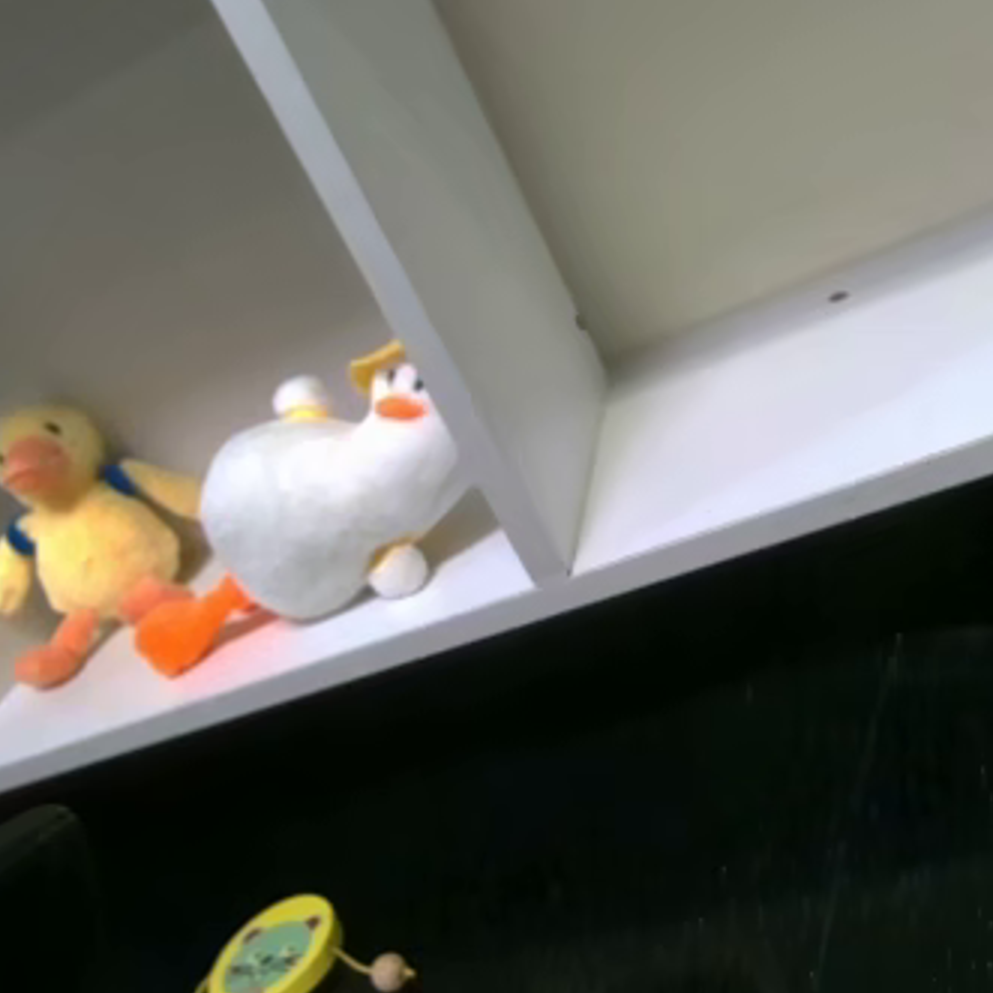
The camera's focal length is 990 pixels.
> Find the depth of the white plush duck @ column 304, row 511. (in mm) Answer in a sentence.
In camera coordinates, the white plush duck @ column 304, row 511 has a depth of 351 millimetres.
